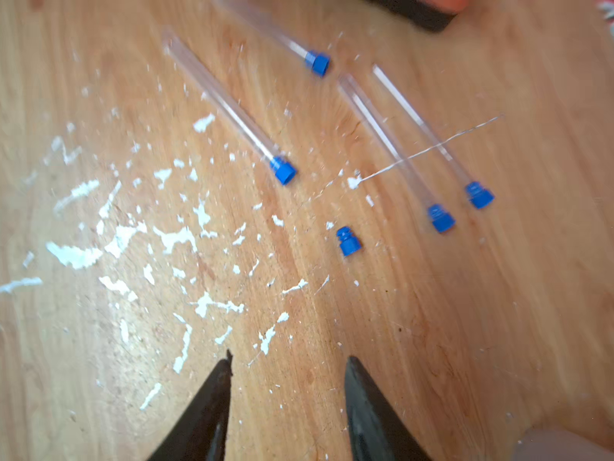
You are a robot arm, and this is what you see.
From the lens, pixel (425, 73) is about 10.5 inches away.
Pixel (333, 273) has a depth from the camera of 8.6 inches.
From the look of it, pixel (218, 45) is 9.0 inches from the camera.
Along the camera's viewing axis, pixel (31, 192) is 7.2 inches out.
